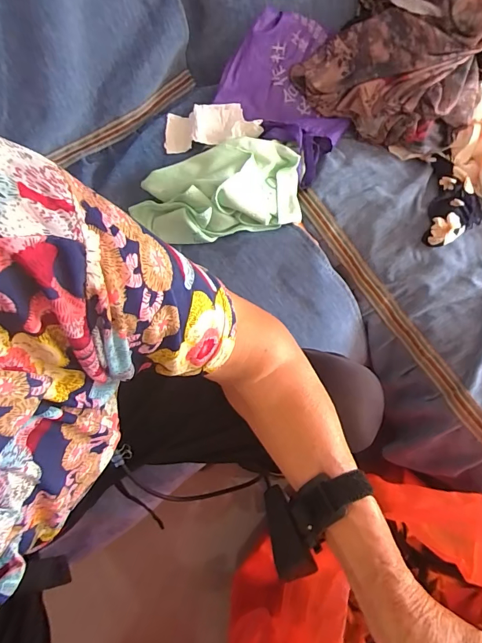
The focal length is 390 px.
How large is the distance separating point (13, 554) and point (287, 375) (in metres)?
0.231

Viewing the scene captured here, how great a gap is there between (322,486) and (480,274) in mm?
389

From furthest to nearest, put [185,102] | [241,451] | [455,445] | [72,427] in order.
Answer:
[185,102] → [455,445] → [241,451] → [72,427]

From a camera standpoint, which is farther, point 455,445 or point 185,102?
point 185,102

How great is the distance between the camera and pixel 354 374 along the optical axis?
40.4 centimetres

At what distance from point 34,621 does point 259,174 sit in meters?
0.597

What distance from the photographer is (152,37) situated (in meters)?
0.605

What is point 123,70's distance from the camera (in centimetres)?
61.4

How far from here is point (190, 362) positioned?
308 millimetres

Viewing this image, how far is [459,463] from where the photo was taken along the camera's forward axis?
514 millimetres

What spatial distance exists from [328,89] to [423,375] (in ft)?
1.478

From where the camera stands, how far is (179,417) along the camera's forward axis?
0.431 m

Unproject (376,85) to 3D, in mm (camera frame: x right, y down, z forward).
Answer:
(199, -347, 578)

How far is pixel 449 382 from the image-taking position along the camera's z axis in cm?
49.8

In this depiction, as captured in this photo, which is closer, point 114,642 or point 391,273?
point 391,273

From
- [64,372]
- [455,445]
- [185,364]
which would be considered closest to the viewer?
[64,372]

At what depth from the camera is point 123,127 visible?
64.0 cm

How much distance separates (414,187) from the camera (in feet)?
1.929

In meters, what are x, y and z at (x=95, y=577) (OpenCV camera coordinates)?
(-0.305, 0.538, 0.829)

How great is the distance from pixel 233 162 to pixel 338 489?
1.464 ft

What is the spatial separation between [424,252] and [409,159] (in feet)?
0.578

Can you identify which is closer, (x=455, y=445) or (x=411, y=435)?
(x=455, y=445)

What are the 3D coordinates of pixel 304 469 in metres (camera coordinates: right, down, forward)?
(0.053, 0.124, 0.330)
